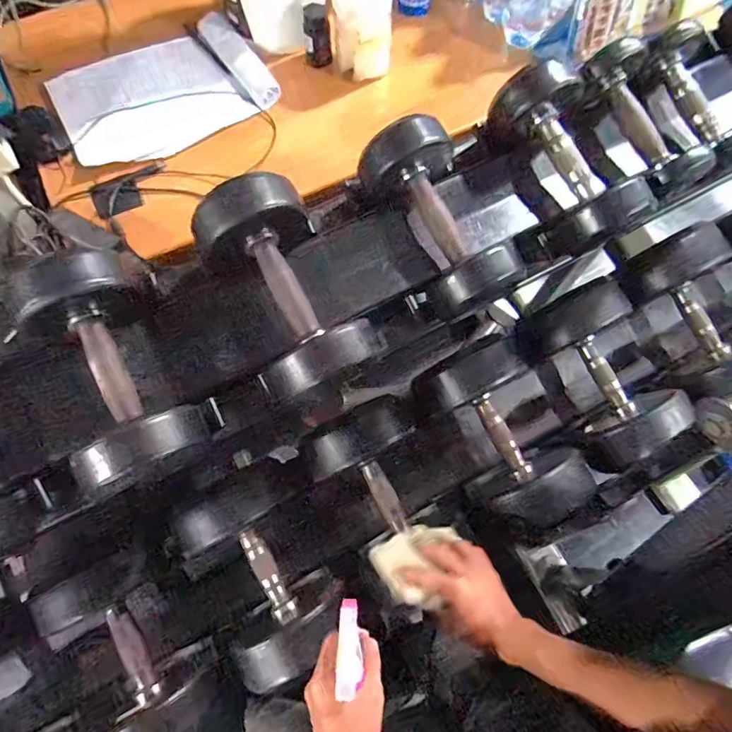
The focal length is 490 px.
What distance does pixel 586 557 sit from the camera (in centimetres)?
133.4

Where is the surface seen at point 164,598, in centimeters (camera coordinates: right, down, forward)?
(-32.5, 37.5, 79.6)

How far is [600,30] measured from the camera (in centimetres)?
83.0

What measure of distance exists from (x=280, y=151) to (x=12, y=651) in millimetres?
896

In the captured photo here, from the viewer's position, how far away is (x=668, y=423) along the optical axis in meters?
0.791

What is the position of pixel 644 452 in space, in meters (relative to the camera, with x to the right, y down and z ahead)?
(0.438, 0.136, 0.776)

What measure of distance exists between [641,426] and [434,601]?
18.46 inches

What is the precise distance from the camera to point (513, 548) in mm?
1237

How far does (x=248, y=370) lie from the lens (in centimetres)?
60.7

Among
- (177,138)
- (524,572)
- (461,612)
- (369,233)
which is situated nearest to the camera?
(461,612)

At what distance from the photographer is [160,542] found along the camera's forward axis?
0.692m

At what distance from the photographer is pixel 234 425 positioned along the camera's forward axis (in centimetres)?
70.9

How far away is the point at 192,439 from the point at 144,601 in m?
0.324

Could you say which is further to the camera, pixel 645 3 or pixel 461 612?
pixel 645 3

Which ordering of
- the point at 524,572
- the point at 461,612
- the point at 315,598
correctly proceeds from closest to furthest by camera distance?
the point at 461,612
the point at 315,598
the point at 524,572

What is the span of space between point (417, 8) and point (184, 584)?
1092mm

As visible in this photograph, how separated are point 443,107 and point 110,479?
2.586ft

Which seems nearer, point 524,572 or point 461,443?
point 461,443

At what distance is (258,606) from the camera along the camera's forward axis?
2.567 feet

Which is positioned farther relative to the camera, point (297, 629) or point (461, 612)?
point (297, 629)

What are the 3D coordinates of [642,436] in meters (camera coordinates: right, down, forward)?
(0.453, 0.115, 0.807)

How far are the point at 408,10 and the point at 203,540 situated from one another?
38.59 inches

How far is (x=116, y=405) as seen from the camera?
1.766 feet
